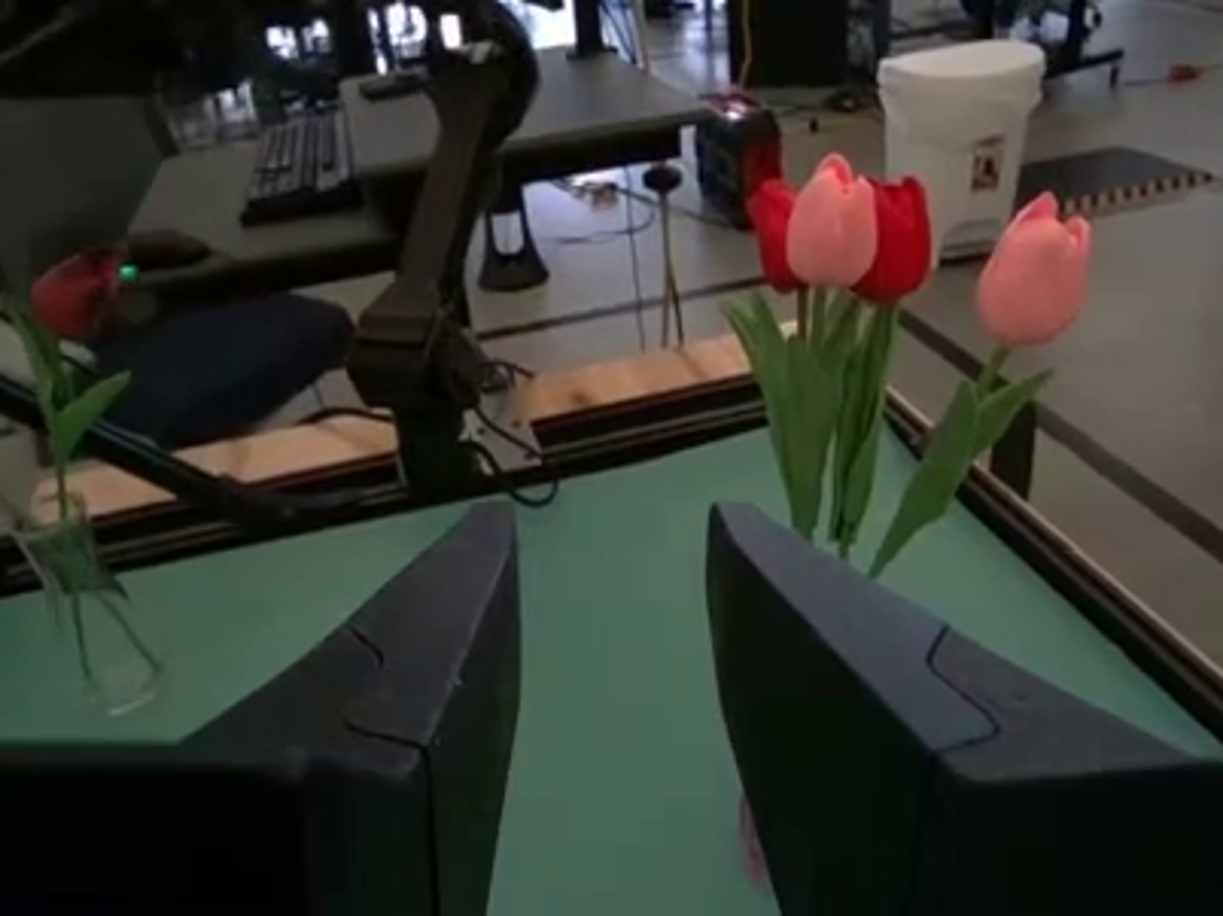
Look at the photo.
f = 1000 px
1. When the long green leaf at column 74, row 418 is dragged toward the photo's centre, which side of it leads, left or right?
Right
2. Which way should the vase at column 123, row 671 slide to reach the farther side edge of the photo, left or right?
Right
